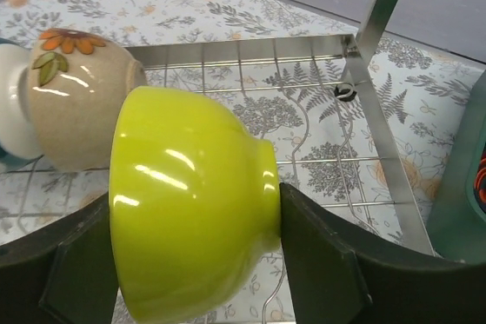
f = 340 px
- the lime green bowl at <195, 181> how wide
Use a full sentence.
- Measured across, the lime green bowl at <195, 181> comes to 6.2 centimetres.
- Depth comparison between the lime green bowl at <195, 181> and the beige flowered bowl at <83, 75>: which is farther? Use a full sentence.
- Given the lime green bowl at <195, 181> and the beige flowered bowl at <83, 75>, the farther one from the lens is the beige flowered bowl.
